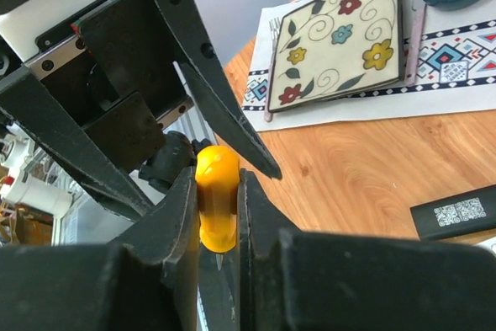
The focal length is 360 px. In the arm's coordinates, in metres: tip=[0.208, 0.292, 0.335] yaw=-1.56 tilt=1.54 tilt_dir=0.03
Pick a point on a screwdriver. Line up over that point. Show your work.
Screwdriver: at (218, 160)
Going straight down, the gripper lands at: (434, 308)
Error right in the picture ~ 0.024 m (measured parallel to the ground, though from here the point appears left of the landing spot)
Error up in the picture ~ -0.010 m (measured parallel to the ground, though from here the point appears above the landing spot)
Picture right, in the arm's axes = (cos(yaw), sin(yaw)) = (cos(-1.56), sin(-1.56)) = (0.011, -1.000)
Picture up, in the arm's axes = (-sin(yaw), cos(yaw)) = (1.000, 0.011)
Move = error right * picture right + error up * picture up = 0.024 * (0.011, -1.000) + (-0.010) * (1.000, 0.011) = (-0.010, -0.024) m
New position = tip + move = (0.208, 0.292) + (-0.010, -0.024) = (0.198, 0.268) m
Distance to move = sqrt((-0.010)**2 + (-0.024)**2) = 0.026 m
Lined up before moving (within 0.02 m)? 0.026 >= 0.02, so no
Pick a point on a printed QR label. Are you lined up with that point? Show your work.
Printed QR label: at (464, 210)
Going straight down, the gripper lands at: (434, 308)
Error right in the picture ~ 0.060 m
Error up in the picture ~ 0.075 m
Picture right, in the arm's axes = (cos(yaw), sin(yaw)) = (cos(-1.56), sin(-1.56)) = (0.011, -1.000)
Picture up, in the arm's axes = (-sin(yaw), cos(yaw)) = (1.000, 0.011)
Move = error right * picture right + error up * picture up = 0.060 * (0.011, -1.000) + 0.075 * (1.000, 0.011) = (0.076, -0.059) m
New position = tip + move = (0.208, 0.292) + (0.076, -0.059) = (0.284, 0.233) m
Distance to move = sqrt(0.076**2 + (-0.059)**2) = 0.096 m
Lined up (within 0.02 m)? 0.096 >= 0.02, so no
